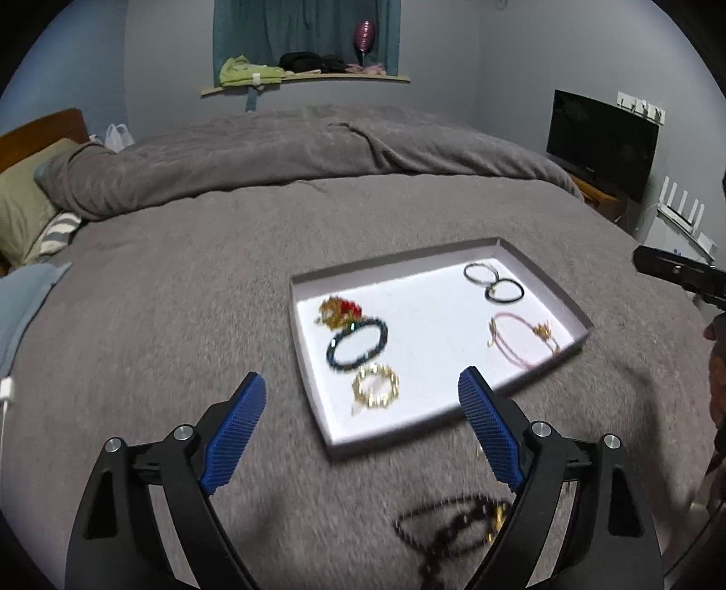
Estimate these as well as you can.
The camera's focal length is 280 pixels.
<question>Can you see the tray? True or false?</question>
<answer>True</answer>
